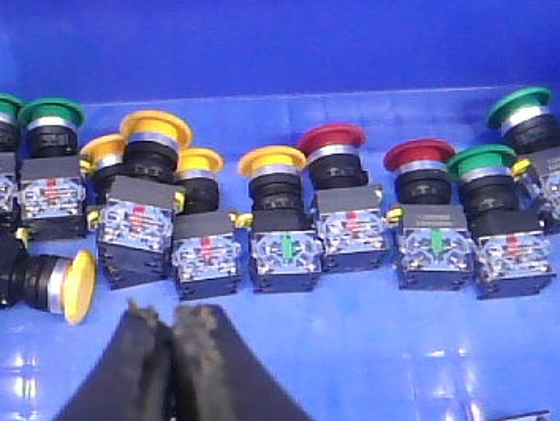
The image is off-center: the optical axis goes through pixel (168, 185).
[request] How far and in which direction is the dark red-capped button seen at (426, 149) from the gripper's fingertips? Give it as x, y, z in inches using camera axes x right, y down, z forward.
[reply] (5.5, -2.0, 12.0)
